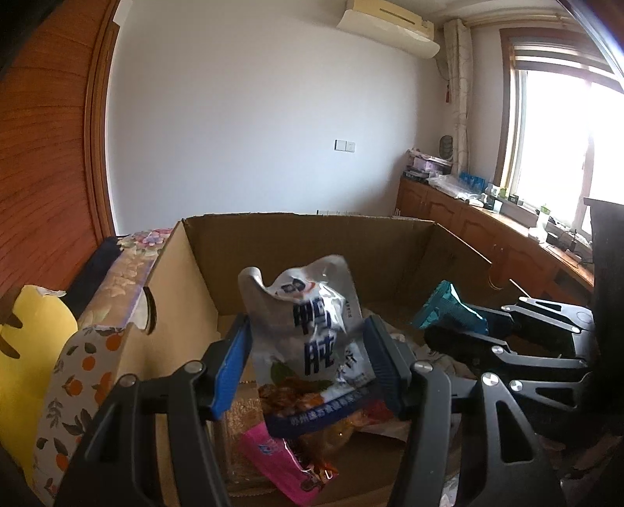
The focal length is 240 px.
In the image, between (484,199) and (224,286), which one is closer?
(224,286)

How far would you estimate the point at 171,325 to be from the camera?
0.463ft

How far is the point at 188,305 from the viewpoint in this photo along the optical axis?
0.596ft

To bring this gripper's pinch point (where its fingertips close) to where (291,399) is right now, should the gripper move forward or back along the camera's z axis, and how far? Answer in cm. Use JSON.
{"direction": "back", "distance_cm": 3.2}

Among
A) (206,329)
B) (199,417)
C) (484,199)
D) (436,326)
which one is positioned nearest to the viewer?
(199,417)

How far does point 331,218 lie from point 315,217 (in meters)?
0.02

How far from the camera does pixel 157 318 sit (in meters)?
0.12

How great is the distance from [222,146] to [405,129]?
59.88 inches

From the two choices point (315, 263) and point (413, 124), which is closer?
point (315, 263)

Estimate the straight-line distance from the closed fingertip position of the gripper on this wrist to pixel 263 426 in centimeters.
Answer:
9.2

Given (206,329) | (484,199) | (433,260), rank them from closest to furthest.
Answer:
(206,329) < (433,260) < (484,199)

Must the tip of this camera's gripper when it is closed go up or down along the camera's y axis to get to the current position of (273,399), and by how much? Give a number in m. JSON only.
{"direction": "down", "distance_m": 0.031}

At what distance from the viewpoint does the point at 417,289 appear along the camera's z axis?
0.31 m

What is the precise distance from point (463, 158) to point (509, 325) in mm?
2008

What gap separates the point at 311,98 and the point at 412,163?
1023mm

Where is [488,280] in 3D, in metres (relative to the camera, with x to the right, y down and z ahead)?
(0.187, 0.023, 0.200)

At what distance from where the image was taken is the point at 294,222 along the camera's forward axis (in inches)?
9.45

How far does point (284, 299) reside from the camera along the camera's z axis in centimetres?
10.9

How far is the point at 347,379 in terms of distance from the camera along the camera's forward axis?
0.11m

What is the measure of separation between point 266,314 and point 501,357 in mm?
122

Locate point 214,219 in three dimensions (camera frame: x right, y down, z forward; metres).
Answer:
(-0.092, -0.038, 0.217)

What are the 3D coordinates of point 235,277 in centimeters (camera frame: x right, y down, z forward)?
(-8.1, 2.0, 25.1)

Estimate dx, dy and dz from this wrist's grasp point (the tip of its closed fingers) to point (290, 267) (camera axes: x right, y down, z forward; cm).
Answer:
(-2.2, -2.5, 13.2)

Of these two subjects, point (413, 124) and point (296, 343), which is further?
point (413, 124)

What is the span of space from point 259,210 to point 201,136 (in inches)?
29.37

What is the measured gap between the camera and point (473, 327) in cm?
12.2

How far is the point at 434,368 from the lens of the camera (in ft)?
0.24
